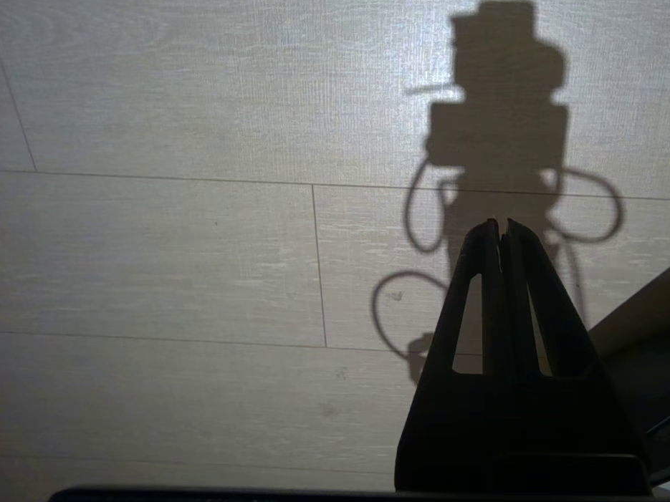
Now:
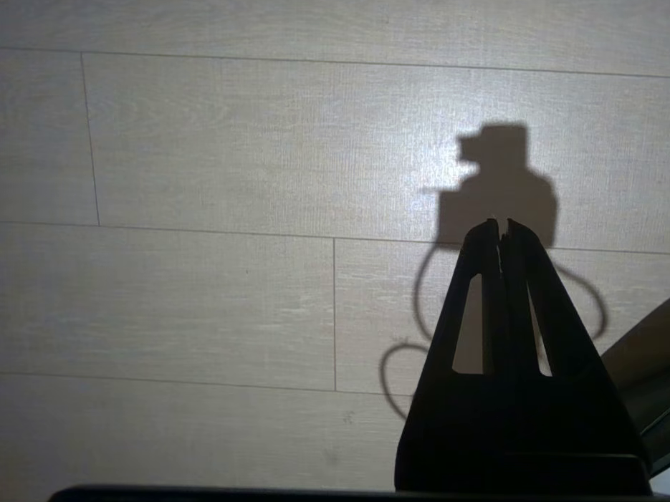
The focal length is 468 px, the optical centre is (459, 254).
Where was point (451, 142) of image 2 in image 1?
[447, 67]
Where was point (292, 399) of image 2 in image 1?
[280, 355]
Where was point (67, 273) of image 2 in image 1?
[12, 226]
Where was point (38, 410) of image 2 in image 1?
[14, 367]
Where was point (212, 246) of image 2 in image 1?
[173, 195]
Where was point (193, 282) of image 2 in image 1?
[158, 235]
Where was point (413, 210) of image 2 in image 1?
[402, 151]
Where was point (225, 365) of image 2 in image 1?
[205, 322]
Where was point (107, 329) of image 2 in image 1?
[70, 285]
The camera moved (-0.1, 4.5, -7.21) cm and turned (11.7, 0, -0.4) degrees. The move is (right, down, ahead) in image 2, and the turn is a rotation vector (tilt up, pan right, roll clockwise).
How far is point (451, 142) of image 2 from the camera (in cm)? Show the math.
Match in image 1: (447, 67)
Lens distortion: small
With the camera's turn undone = (447, 67) rotated by (-11.7, 0, 0.4) degrees = (449, 171)
Parallax in y = 171 − 142 = 29 px
Pixels from centre = 171 − 254 = -83 px
Depth = (focal length × move down − pixels from centre × move ahead) / parallax = (468 × 4.5 − (-83) × (-7.21)) / 29 = (2106 − 598.43) / 29 = 1507.57 / 29 = 52.0 cm
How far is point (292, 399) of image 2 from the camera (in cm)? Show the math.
Match in image 1: (280, 355)
Lens distortion: small
With the camera's turn undone = (280, 355) rotated by (-11.7, 0, 0.4) degrees = (267, 460)
Parallax in y = 460 − 399 = 61 px
Pixels from centre = 460 − 254 = 206 px
Depth = (focal length × move down − pixels from centre × move ahead) / parallax = (468 × 4.5 − 206 × (-7.21)) / 61 = (2106 − (-1485.26)) / 61 = 3591.26 / 61 = 58.9 cm
